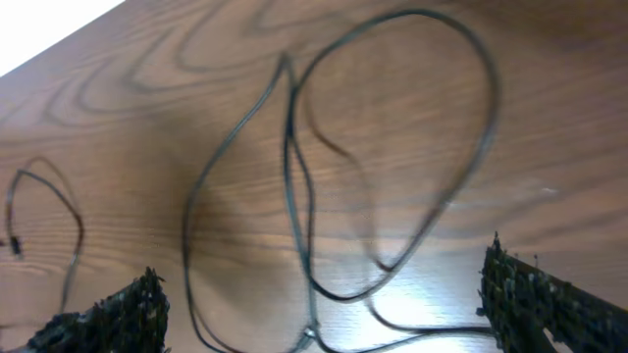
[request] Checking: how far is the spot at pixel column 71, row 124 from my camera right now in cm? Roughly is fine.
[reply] 47 cm
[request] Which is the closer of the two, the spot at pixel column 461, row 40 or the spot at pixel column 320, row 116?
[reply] the spot at pixel column 461, row 40
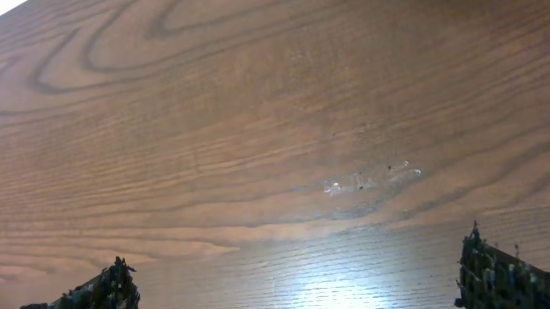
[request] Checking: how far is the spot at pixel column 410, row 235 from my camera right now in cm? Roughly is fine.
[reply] 27 cm
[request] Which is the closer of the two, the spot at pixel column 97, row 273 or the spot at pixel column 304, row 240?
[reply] the spot at pixel column 304, row 240
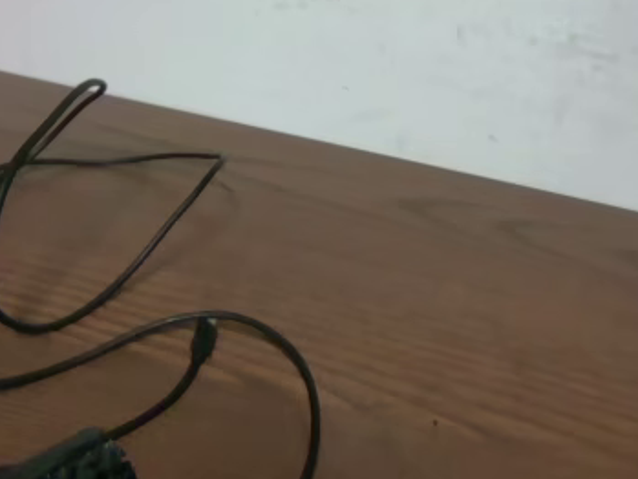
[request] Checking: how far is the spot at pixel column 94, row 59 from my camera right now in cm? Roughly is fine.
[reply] 65 cm
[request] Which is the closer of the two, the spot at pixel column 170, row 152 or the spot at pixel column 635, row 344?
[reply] the spot at pixel column 635, row 344
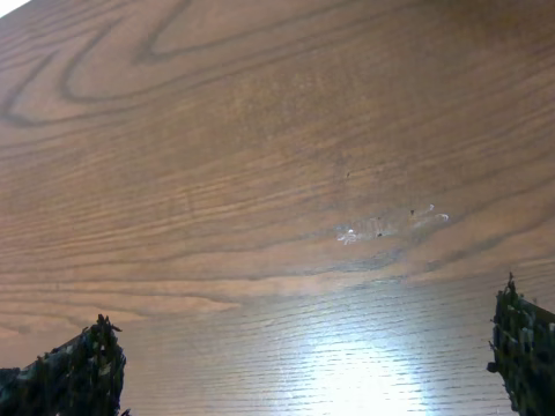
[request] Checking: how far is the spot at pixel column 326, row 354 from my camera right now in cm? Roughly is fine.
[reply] 30 cm
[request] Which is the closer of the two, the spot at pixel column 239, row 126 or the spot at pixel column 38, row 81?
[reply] the spot at pixel column 239, row 126
